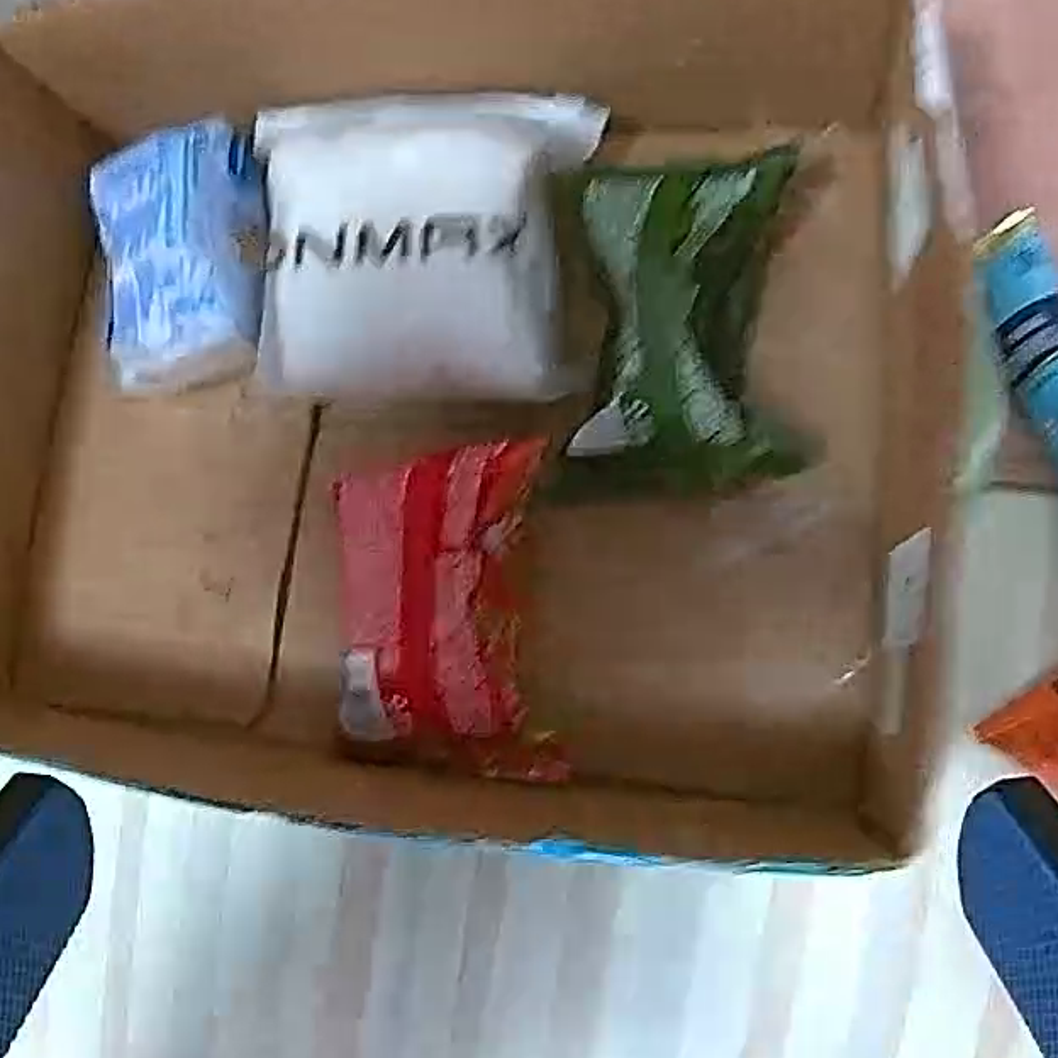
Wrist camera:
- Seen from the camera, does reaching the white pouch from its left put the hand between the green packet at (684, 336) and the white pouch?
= no
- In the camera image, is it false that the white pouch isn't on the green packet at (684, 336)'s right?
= no
